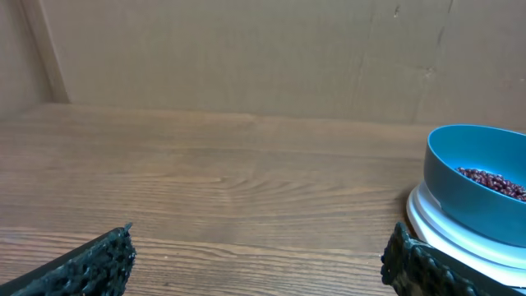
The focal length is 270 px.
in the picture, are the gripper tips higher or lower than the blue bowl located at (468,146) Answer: lower
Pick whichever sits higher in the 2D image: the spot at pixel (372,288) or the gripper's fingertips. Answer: the gripper's fingertips
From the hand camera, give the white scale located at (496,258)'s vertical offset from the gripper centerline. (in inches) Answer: down by 5
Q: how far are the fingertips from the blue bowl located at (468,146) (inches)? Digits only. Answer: 15
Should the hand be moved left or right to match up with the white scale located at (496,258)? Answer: right
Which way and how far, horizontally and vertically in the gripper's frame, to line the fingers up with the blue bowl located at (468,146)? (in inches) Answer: right by 11, down by 3
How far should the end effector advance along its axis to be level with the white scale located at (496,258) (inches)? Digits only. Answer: 5
